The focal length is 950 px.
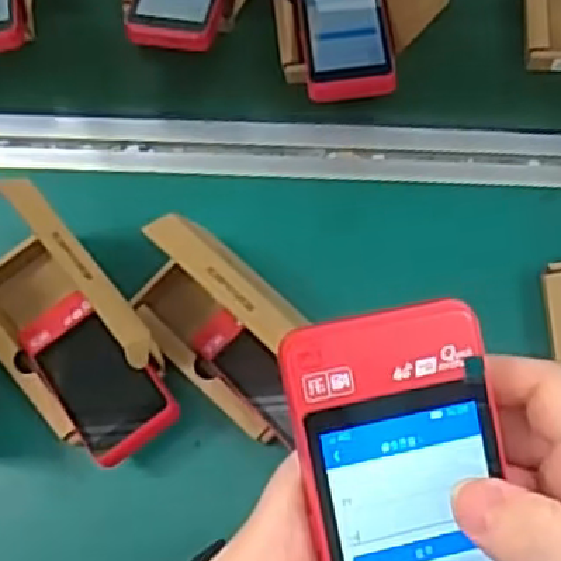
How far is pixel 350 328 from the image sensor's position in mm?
288

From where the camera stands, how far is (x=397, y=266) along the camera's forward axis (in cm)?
69.2

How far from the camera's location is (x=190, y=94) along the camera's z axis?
75.3cm

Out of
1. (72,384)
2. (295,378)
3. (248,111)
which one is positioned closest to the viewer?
(295,378)

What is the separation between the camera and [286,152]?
2.409ft

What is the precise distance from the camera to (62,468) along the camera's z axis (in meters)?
0.669

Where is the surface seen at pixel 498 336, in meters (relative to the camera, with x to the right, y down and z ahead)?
(0.156, 0.040, 0.668)

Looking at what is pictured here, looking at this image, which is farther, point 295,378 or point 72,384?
point 72,384

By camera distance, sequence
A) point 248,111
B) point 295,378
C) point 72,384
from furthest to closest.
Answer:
1. point 248,111
2. point 72,384
3. point 295,378

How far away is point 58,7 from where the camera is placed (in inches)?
30.33

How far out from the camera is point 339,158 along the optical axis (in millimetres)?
727

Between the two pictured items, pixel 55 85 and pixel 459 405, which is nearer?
pixel 459 405

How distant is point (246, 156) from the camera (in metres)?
0.735

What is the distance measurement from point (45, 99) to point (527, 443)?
1.842ft

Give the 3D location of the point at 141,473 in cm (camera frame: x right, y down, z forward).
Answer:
(-9.6, 13.4, 66.5)

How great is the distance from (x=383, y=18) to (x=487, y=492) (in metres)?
0.520

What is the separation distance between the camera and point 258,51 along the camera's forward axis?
740mm

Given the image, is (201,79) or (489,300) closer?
(489,300)

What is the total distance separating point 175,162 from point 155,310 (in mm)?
125

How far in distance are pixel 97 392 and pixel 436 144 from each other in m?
0.313

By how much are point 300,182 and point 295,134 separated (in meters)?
0.044

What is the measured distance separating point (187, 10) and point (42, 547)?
0.401 m

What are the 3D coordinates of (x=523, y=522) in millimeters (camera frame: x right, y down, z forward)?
(67, 67, 256)
